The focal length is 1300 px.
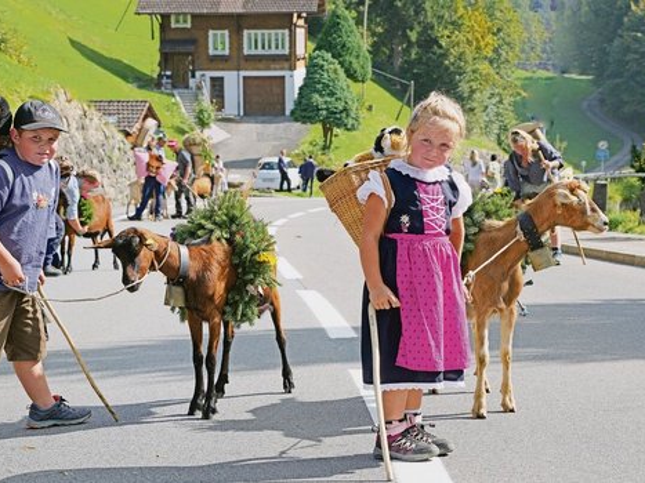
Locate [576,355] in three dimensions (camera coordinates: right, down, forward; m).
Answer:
(1.98, 0.89, 10.15)

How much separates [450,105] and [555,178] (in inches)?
289

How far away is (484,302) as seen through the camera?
26.5 feet

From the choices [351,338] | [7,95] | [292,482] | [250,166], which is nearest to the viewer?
[292,482]

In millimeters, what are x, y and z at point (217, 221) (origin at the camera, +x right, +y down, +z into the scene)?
(-673, -128, 8354)

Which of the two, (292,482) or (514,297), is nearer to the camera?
(292,482)

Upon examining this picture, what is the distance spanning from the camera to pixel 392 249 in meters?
6.51

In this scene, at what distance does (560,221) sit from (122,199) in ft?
114

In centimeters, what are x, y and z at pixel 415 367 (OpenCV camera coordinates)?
(46, 63, 648)

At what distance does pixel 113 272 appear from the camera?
17975 mm

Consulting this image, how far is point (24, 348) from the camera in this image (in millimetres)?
7415

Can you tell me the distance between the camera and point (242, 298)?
8136 millimetres

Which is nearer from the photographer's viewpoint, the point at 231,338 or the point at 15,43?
the point at 231,338

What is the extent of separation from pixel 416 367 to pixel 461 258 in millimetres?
2142

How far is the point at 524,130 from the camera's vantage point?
1444 cm

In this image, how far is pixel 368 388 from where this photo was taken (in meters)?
8.64

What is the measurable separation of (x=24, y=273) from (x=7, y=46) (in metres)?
45.5

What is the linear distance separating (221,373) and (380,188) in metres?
2.21

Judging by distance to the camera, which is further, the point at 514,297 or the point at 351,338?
the point at 351,338

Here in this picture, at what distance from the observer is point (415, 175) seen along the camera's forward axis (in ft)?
21.4

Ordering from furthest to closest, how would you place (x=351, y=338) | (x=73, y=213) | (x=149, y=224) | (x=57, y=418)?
(x=149, y=224), (x=73, y=213), (x=351, y=338), (x=57, y=418)

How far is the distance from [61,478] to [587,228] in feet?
12.1

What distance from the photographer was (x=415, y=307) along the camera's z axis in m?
6.47
